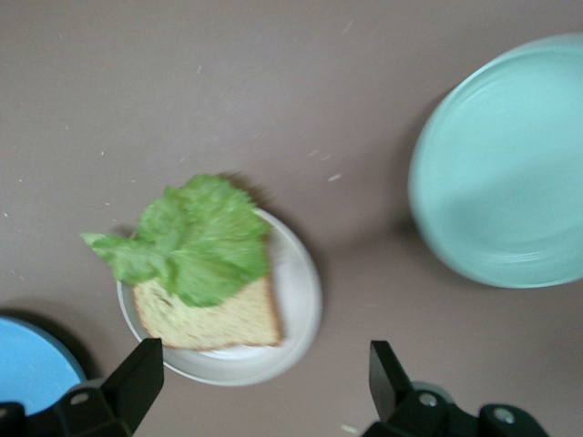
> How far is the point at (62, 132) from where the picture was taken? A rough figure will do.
approximately 34 cm
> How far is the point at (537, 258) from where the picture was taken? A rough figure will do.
approximately 31 cm
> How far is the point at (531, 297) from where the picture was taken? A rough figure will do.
approximately 33 cm
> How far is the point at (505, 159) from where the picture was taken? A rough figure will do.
approximately 30 cm
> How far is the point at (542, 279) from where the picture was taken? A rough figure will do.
approximately 31 cm
